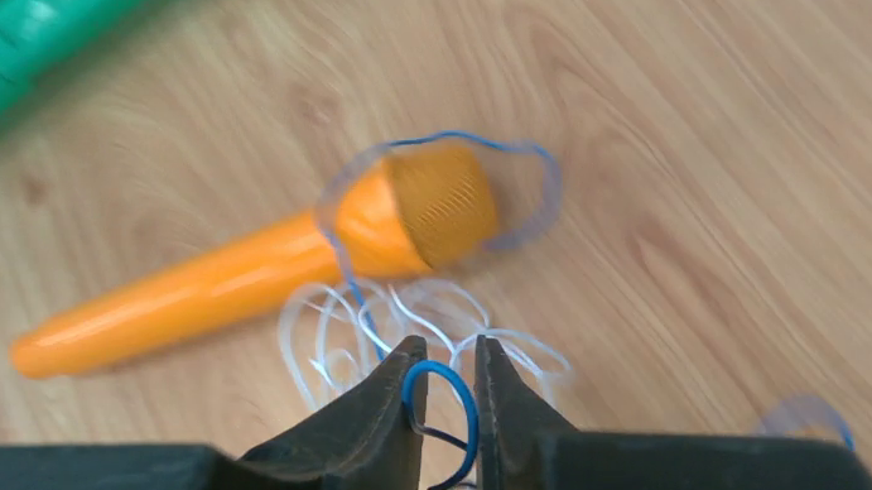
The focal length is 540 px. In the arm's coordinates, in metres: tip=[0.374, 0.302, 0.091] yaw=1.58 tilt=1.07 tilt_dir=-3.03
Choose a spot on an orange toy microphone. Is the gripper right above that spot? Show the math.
Orange toy microphone: pixel (414, 212)
Where the gripper would land: (491, 363)
Offset right in the picture ~ -0.020 m
Offset up in the picture ~ 0.051 m
Picture right, in the arm's axes = (cos(yaw), sin(yaw)) = (cos(1.58), sin(1.58)) = (-0.009, 1.000)
Picture up, in the arm's axes = (-sin(yaw), cos(yaw)) = (-1.000, -0.009)
Move = offset right * picture right + offset up * picture up = -0.020 * (-0.009, 1.000) + 0.051 * (-1.000, -0.009) = (-0.051, -0.020) m
Target = tip + move = (0.374, 0.302) + (-0.051, -0.020) = (0.323, 0.282) m
Distance to move = sqrt((-0.051)**2 + (-0.020)**2) = 0.055 m
Lined up (within 0.02 m)? 0.055 >= 0.02, so no
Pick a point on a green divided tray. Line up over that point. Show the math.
Green divided tray: pixel (13, 29)
Where the gripper would land: (491, 363)
Offset right in the picture ~ -0.227 m
Offset up in the picture ~ 0.161 m
Picture right, in the arm's axes = (cos(yaw), sin(yaw)) = (cos(1.58), sin(1.58)) = (-0.009, 1.000)
Picture up, in the arm's axes = (-sin(yaw), cos(yaw)) = (-1.000, -0.009)
Move = offset right * picture right + offset up * picture up = -0.227 * (-0.009, 1.000) + 0.161 * (-1.000, -0.009) = (-0.159, -0.228) m
Target = tip + move = (0.374, 0.302) + (-0.159, -0.228) = (0.215, 0.074) m
Distance to move = sqrt((-0.159)**2 + (-0.228)**2) = 0.278 m
Lined up before the move (within 0.02 m)? 0.278 >= 0.02, so no
